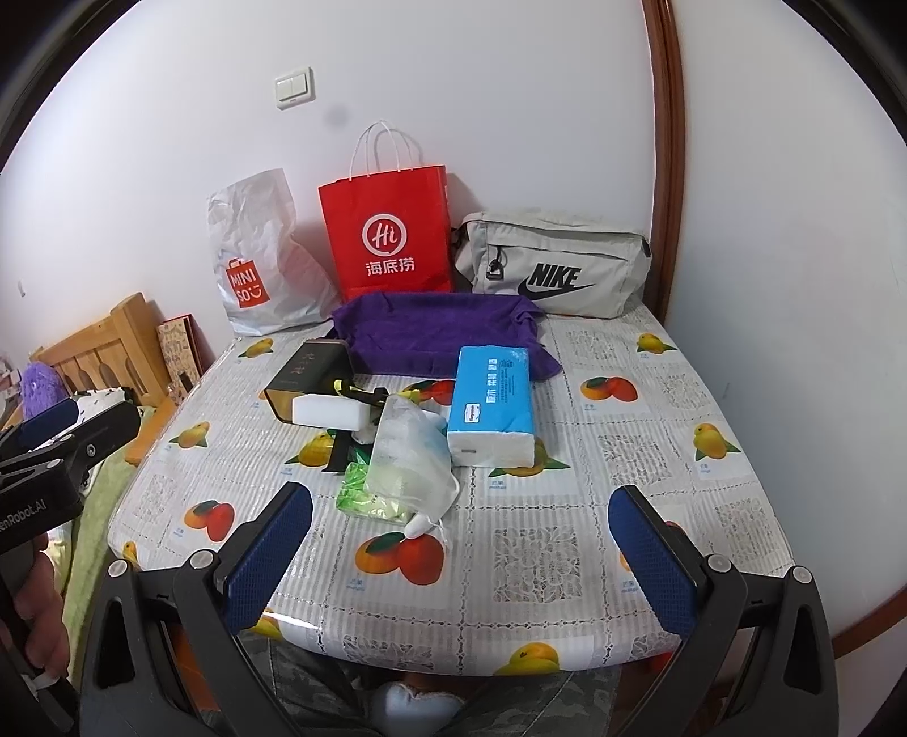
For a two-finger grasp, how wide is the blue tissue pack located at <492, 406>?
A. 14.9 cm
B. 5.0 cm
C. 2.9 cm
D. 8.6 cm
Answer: D
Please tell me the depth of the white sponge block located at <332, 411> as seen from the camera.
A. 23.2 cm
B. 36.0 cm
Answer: B
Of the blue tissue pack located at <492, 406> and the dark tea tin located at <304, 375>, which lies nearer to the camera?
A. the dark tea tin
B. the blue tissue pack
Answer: B
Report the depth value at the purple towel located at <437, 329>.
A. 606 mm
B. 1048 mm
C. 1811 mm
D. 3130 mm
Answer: A
